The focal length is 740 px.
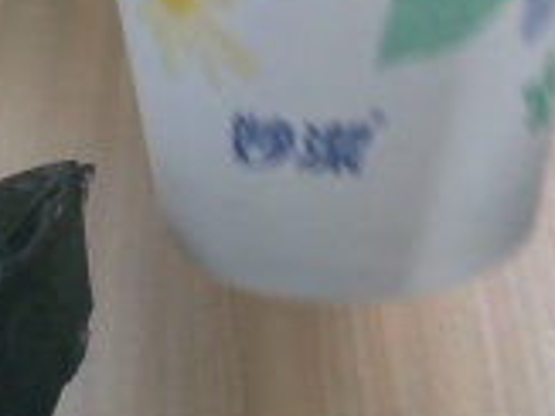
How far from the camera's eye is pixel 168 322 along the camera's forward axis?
19.6 cm

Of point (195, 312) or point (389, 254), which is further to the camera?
point (195, 312)

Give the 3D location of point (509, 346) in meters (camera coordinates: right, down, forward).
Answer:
(0.057, 0.033, 0.182)

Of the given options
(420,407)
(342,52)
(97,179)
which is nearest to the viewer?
(342,52)

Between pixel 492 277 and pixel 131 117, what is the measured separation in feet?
0.385

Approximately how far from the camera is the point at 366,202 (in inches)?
3.58

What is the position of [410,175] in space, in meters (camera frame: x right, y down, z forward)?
(0.016, -0.004, 0.089)

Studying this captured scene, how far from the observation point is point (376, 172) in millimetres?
89

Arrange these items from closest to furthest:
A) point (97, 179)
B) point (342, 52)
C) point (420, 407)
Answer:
point (342, 52)
point (420, 407)
point (97, 179)

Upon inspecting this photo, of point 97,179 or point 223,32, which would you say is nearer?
point 223,32

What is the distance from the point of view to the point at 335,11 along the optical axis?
8.0 cm

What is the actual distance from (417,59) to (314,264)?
0.030 m

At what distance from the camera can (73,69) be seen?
242 mm

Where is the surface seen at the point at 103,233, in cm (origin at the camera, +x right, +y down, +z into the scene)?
(-4.9, 0.7, 21.1)

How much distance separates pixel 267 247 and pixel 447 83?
0.102ft

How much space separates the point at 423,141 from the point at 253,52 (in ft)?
0.074

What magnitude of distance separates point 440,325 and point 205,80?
119mm

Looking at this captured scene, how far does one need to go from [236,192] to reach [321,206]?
0.036 feet

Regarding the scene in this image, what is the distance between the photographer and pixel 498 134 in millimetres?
90

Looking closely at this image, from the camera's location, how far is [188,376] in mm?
189

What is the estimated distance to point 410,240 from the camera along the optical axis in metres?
0.094

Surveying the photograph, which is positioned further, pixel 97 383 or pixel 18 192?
pixel 97 383

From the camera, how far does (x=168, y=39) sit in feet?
0.289
